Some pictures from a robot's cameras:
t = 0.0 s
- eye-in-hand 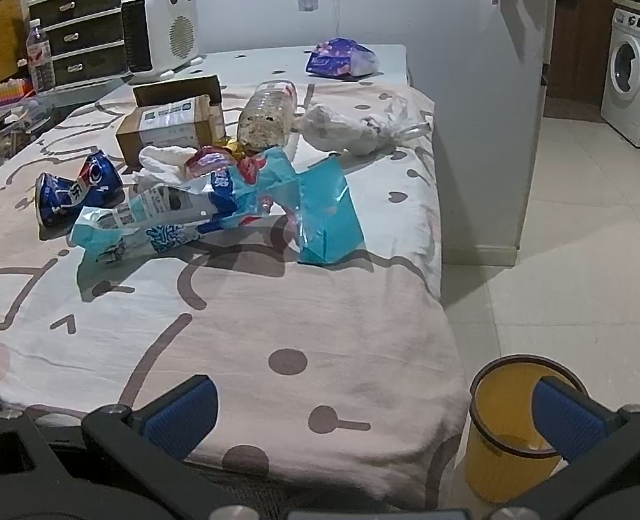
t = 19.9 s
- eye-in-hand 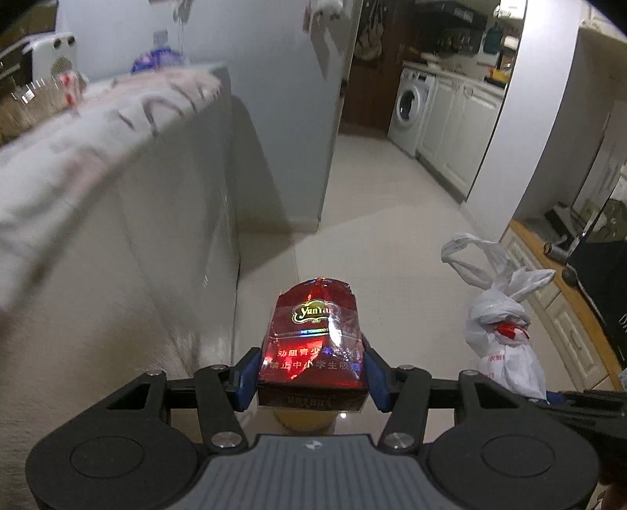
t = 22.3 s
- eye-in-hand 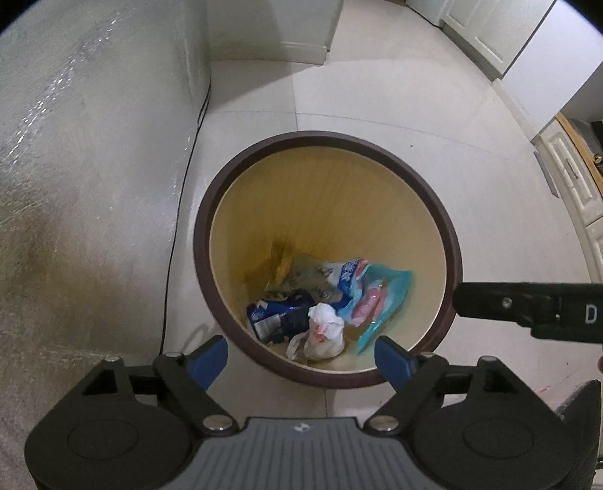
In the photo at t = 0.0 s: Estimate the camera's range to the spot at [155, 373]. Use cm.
30.5 cm
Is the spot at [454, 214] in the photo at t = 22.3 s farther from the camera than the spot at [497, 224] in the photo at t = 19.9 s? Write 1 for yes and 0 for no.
0
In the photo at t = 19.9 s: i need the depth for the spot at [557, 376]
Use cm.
94.1 cm
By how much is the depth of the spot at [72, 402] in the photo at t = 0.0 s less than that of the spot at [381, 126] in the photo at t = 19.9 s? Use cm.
257.4 cm
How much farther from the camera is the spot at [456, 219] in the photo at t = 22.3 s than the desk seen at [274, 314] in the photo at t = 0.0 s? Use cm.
25.6 cm
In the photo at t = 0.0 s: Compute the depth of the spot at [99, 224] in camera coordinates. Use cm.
39.8 cm
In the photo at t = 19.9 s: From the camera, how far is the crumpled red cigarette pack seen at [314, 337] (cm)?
13.5 cm
